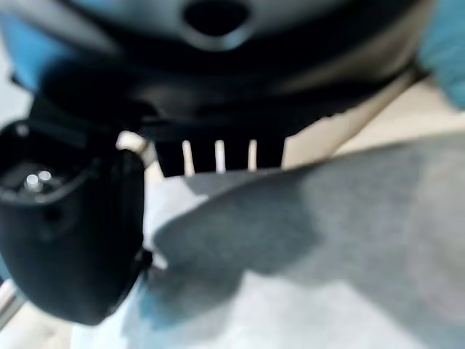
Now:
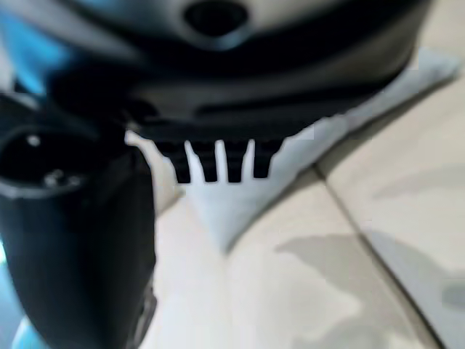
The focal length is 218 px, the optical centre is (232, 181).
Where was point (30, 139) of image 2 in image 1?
moved
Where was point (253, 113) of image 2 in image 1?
on the gripper
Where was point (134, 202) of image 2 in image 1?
on the gripper
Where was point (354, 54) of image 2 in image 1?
on the gripper
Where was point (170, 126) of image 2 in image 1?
on the gripper
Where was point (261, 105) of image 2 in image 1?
on the gripper
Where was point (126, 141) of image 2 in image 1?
on the gripper
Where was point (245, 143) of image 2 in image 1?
on the gripper
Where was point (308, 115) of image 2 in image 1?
on the gripper
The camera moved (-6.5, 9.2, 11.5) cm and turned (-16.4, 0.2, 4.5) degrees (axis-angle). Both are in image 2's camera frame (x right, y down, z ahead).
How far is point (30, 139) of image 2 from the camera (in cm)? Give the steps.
In image 1: it moved, so can't triangulate
Depth ≈ 5.2 cm
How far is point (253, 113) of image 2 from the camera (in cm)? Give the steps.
In image 1: it moves with the camera, so can't triangulate
Depth ≈ 6.1 cm
